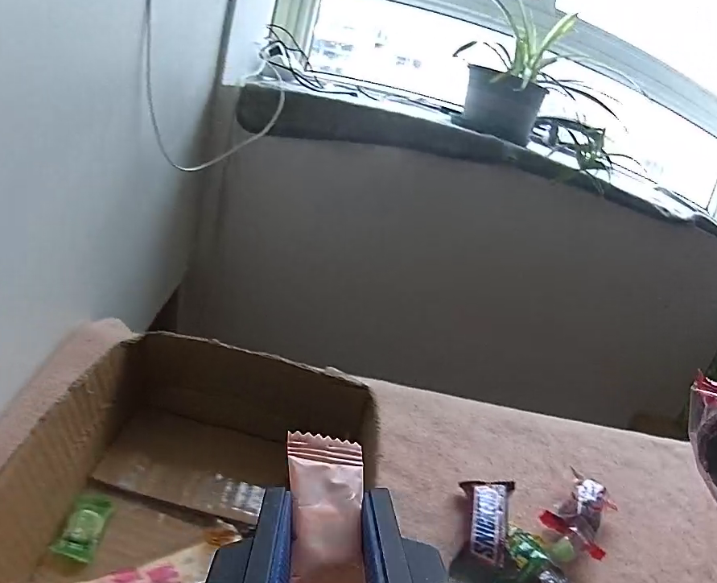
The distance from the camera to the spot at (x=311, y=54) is 1410 millimeters.
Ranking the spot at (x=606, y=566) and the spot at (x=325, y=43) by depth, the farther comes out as the spot at (x=325, y=43).
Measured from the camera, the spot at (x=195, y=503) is 257 millimeters away.
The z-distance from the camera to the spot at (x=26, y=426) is 274 millimeters.
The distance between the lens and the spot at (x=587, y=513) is 287 millimeters.
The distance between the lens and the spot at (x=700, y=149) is 1471 millimeters.
